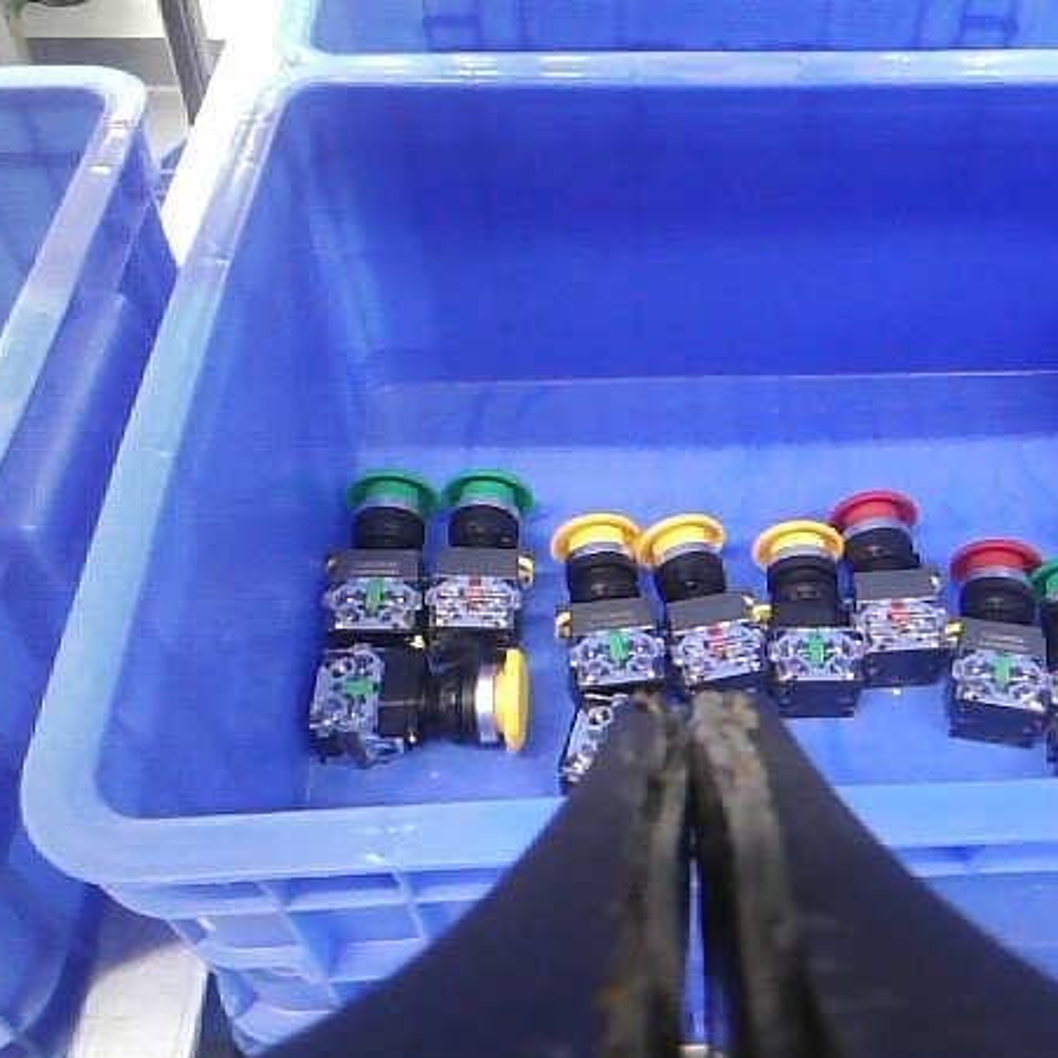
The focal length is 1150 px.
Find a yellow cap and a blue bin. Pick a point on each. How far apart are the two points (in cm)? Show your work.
Yellow cap: at (599, 526), depth ≈ 47.2 cm
Blue bin: at (756, 292), depth ≈ 53.0 cm
Gap in the image plane ≈ 12.7 cm
Depth gap = 53.0 − 47.2 = 5.8 cm
Straight-line distance = √(gap in the image plane² + depth gap²) = √(12.7² + 5.8²) = 14.0 cm
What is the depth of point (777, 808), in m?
0.091
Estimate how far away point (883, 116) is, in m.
0.465
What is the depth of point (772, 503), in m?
0.521
